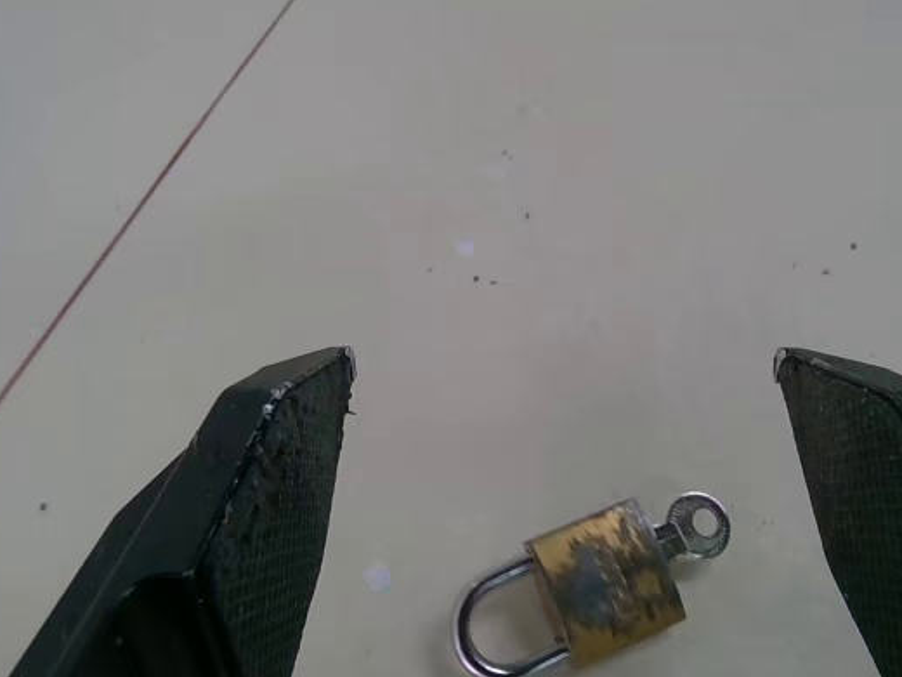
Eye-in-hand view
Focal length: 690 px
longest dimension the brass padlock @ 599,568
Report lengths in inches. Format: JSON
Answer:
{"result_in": 2.1}
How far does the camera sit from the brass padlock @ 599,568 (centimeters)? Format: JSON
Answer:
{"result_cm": 12.4}
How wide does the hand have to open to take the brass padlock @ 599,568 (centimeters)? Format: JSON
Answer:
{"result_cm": 2.2}
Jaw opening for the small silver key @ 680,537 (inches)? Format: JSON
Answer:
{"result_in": 0.5}
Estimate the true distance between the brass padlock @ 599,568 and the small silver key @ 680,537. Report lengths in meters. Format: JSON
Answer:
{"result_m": 0.017}
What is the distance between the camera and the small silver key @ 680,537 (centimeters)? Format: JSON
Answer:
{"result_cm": 12.9}
